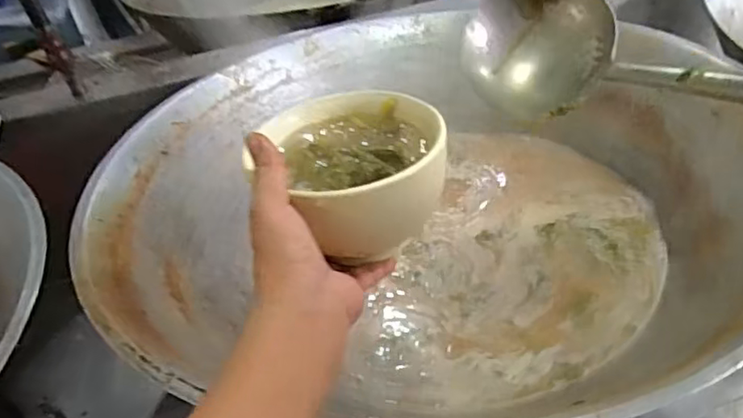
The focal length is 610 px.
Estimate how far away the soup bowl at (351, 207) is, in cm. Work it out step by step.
Opposite edges: (258, 132), (447, 132)
Actual span ≈ 13.4 cm
Span in the image = 447 − 258 = 189 px
Depth = focal length × actual span / span in the image = 610 × 13.4 / 189 = 43.2 cm
